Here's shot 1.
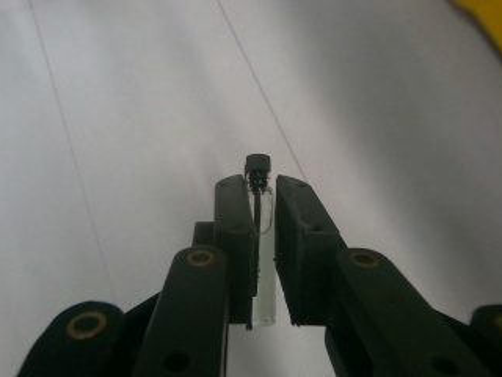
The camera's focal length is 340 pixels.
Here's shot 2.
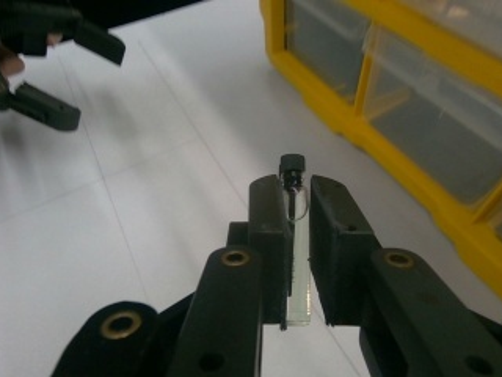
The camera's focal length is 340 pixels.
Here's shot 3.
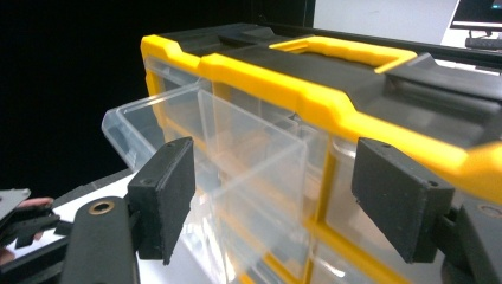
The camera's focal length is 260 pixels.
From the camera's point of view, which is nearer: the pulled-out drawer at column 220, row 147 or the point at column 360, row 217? the point at column 360, row 217
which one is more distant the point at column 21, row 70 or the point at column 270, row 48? the point at column 21, row 70
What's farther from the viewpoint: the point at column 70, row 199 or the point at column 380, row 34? the point at column 380, row 34
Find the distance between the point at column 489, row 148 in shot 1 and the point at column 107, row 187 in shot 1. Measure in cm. 17.1 cm
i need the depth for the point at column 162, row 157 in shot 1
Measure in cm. 15.0 cm
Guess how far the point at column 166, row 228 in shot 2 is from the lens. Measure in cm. 26.1 cm
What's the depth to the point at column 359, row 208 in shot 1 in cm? 14.8 cm
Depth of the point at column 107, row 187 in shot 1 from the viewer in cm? 14.5 cm
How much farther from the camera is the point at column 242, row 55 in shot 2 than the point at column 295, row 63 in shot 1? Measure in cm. 21.9 cm
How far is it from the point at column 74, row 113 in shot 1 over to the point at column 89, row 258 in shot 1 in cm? 6.8 cm
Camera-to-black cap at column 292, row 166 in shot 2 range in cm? 11.4 cm
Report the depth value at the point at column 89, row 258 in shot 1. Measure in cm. 13.6 cm
